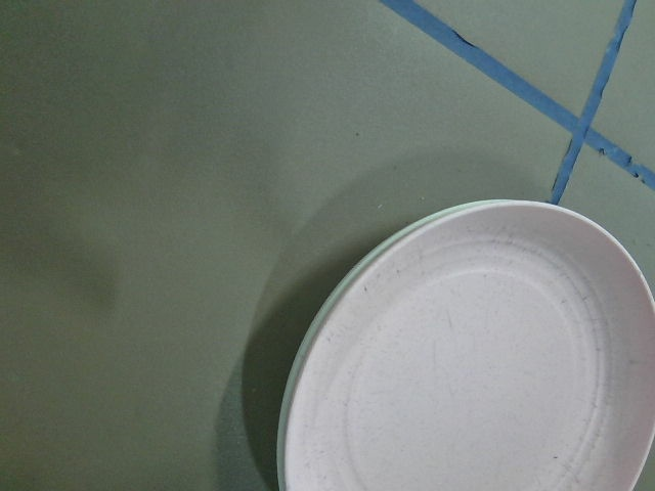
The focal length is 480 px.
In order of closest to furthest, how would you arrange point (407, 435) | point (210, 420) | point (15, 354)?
point (15, 354), point (210, 420), point (407, 435)

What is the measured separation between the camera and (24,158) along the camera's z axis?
0.611 ft

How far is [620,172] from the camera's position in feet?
0.986

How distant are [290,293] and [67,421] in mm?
111

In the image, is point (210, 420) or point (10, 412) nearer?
point (10, 412)

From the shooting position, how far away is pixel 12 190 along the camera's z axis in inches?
7.33

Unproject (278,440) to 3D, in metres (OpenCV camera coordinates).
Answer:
(-0.022, 0.085, 0.211)

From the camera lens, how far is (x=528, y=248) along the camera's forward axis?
25.3 cm

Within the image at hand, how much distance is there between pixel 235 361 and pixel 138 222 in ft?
0.258

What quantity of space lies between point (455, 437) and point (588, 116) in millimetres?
204

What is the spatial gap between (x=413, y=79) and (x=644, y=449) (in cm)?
26.2

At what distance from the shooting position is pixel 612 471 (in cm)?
29.3

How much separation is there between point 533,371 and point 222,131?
21.7 centimetres

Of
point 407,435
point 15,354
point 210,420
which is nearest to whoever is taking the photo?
point 15,354

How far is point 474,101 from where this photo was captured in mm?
255

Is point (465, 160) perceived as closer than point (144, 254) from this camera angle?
No

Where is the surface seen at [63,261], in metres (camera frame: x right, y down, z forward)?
(-0.109, 0.005, 0.196)

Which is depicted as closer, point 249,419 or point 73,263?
point 73,263

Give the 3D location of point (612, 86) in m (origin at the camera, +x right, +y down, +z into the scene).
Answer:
(0.173, -0.099, 0.288)

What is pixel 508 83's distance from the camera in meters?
0.261

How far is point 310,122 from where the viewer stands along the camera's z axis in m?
0.225

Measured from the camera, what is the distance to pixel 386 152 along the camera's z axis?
241 millimetres

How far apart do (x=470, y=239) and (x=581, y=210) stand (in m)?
0.103
